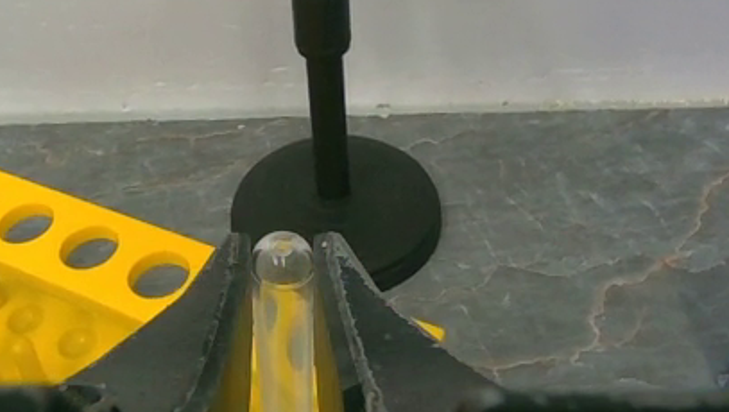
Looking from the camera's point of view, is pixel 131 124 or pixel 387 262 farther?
pixel 131 124

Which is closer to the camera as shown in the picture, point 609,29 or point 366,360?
point 366,360

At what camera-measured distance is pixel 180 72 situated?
1.622 feet

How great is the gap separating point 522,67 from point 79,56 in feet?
0.932

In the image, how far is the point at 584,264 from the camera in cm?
39.0

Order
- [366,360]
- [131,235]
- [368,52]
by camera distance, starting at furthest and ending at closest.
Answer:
[368,52], [131,235], [366,360]

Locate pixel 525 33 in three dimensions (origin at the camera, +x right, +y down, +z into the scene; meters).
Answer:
(0.097, -0.106, 0.476)

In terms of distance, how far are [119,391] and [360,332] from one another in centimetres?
3.1

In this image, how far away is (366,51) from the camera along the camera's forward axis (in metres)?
0.486

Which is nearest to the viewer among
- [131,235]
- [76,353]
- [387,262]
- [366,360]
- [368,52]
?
[366,360]

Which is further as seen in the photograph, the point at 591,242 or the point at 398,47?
the point at 398,47

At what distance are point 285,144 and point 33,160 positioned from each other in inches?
6.09

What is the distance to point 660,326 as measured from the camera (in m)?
0.363

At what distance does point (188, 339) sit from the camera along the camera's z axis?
9.2 cm

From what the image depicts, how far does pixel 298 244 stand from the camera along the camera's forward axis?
0.142 metres

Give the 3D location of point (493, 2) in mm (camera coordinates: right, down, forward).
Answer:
(76, -121, 462)

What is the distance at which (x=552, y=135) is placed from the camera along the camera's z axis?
460 millimetres

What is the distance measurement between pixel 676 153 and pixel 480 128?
0.353 ft

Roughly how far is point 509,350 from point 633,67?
22.9 centimetres

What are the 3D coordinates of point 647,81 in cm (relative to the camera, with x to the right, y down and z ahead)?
(17.6, -7.9, 49.9)

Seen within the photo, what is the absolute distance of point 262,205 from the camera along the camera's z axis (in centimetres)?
40.1

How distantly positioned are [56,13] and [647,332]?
37.8 cm

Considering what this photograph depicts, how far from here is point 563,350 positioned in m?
0.354
